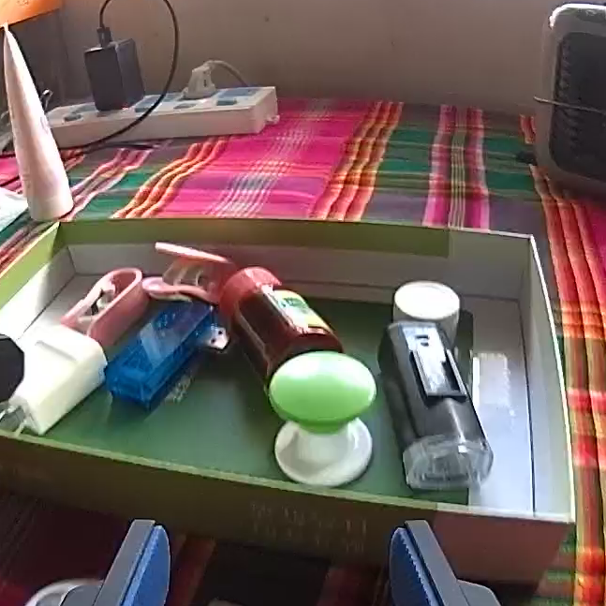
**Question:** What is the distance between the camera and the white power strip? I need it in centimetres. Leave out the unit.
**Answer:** 44.9

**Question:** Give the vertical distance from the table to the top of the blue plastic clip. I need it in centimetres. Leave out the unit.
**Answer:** 1.8

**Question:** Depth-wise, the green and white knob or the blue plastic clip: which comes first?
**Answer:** green and white knob

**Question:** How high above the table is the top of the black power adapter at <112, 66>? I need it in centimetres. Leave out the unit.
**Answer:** 8.8

